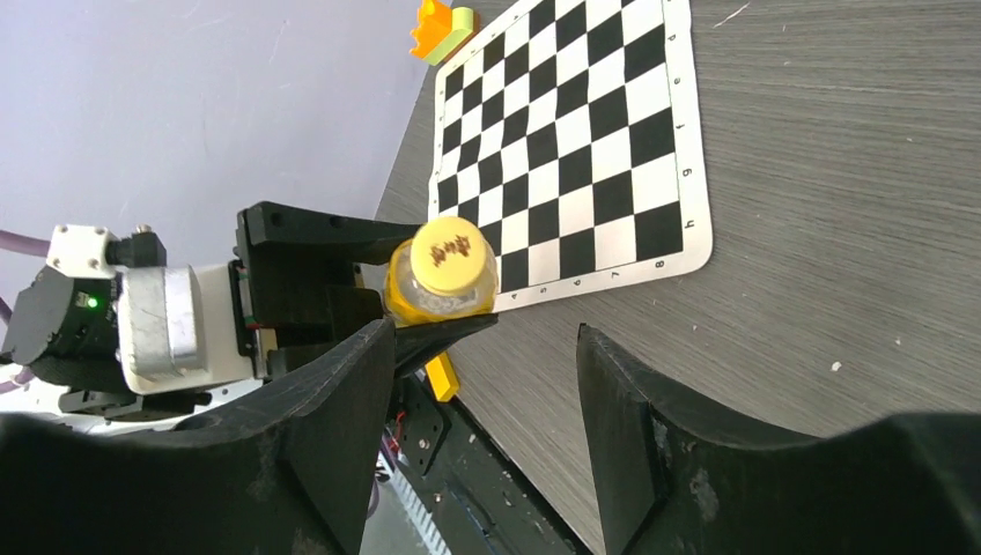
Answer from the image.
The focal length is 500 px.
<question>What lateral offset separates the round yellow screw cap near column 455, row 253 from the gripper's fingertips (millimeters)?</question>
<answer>left by 12 mm</answer>
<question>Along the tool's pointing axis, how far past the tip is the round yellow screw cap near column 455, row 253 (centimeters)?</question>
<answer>~4.7 cm</answer>
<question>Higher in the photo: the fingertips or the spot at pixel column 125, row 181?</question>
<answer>the spot at pixel column 125, row 181</answer>
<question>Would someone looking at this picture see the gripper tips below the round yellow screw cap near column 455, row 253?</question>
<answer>yes</answer>
